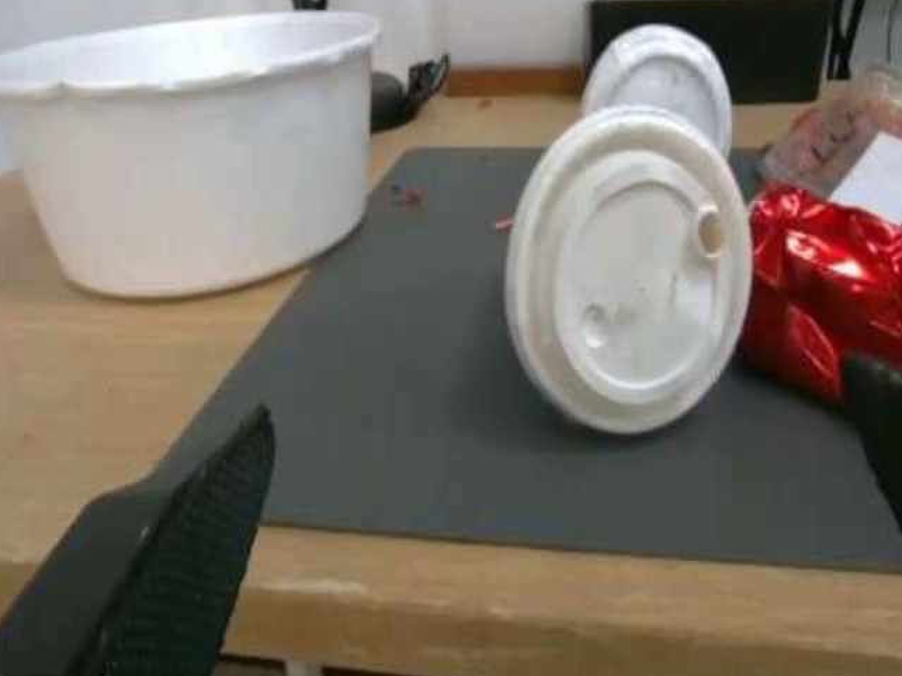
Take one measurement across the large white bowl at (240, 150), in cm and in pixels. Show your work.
Actual span ~ 18.7 cm
Edges: (23, 179), (370, 134)
Span in pixels = sqrt((370 - 23)**2 + (179 - 134)**2) = 350 px
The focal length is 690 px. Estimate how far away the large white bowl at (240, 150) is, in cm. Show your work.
Distance = focal length * actual span / span in pixels = 690 * 18.7 / 350 = 36.9 cm
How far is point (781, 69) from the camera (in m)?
0.674
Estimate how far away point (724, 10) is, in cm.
65.4
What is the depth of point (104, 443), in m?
0.280
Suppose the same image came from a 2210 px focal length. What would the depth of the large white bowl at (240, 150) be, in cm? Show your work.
Distance = focal length * actual span / span in pixels = 2210 * 18.7 / 350 = 118.1 cm
